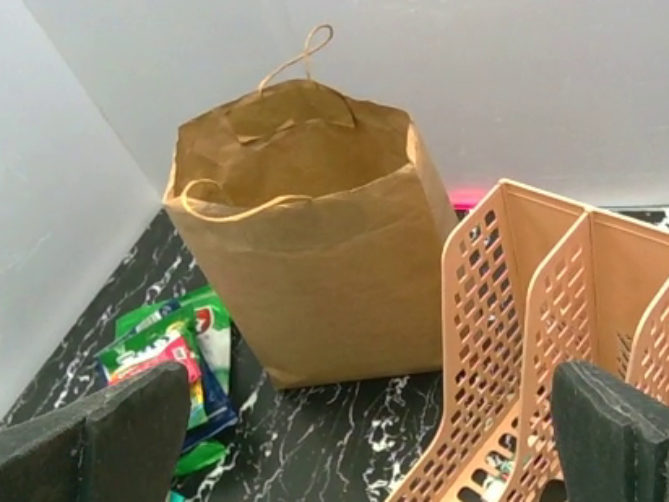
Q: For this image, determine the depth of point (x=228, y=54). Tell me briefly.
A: Somewhere near 928 mm.
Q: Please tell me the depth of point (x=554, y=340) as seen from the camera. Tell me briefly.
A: 478 mm from the camera.
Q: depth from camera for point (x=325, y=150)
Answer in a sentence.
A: It's about 719 mm away.
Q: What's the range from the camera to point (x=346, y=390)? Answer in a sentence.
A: It's 756 mm away.
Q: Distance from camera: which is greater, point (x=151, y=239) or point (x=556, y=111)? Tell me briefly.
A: Point (x=151, y=239), by depth.
